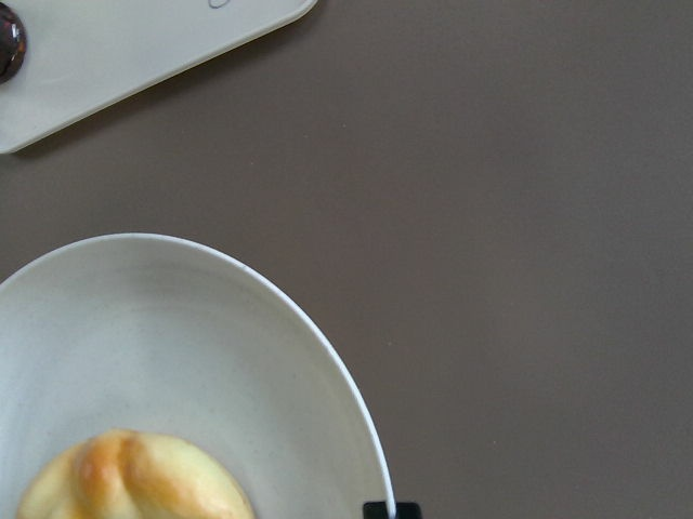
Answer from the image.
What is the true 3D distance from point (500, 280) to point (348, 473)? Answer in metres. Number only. 0.167
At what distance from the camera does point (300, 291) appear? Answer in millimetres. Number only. 337
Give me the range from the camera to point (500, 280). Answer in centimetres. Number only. 30.4
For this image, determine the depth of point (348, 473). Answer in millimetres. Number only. 180
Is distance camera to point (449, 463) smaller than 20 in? yes
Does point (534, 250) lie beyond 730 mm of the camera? no
